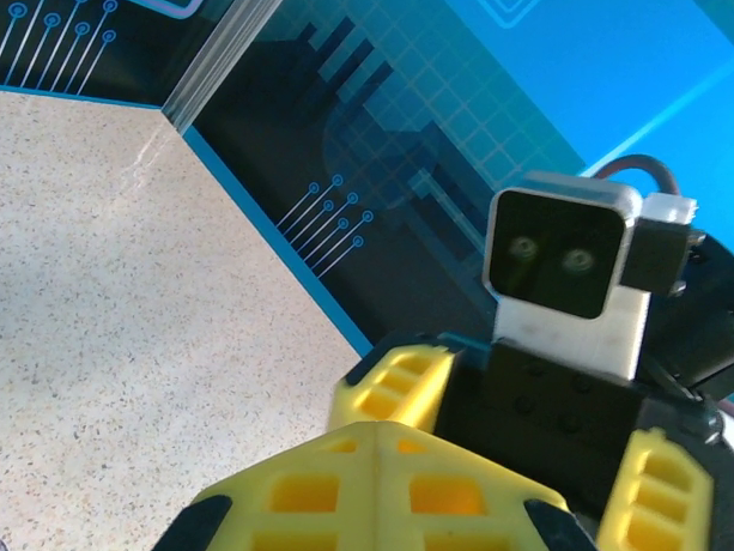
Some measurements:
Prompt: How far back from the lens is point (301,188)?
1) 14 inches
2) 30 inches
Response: 2

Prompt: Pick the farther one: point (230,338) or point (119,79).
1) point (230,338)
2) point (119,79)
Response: 2

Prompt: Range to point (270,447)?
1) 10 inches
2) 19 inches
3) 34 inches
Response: 2

